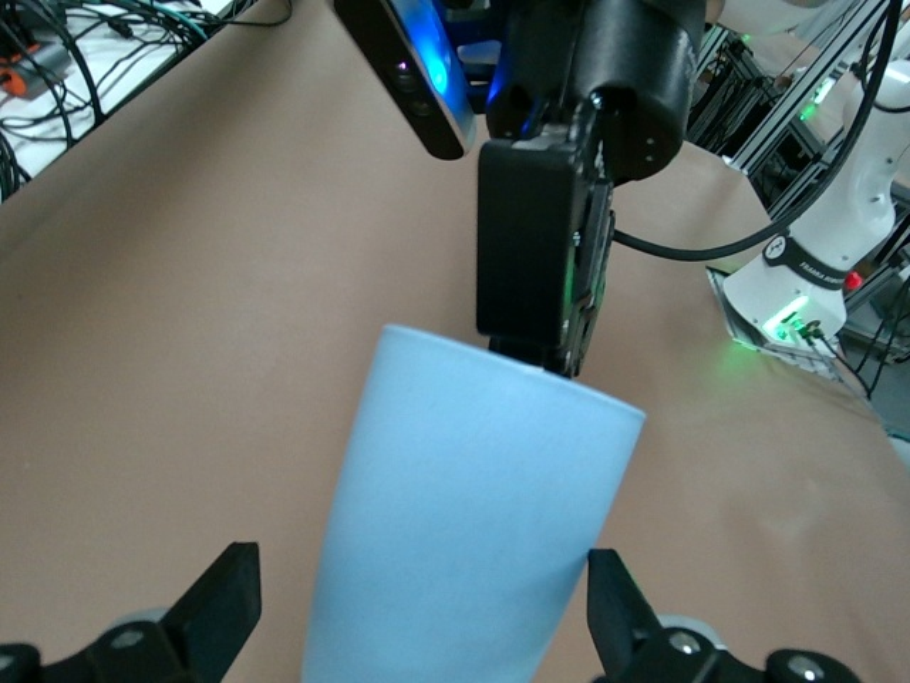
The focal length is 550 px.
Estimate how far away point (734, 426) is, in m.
0.726
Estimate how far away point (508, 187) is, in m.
0.182
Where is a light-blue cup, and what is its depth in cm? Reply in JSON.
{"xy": [485, 461], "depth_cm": 15.0}
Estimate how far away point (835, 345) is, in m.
0.911
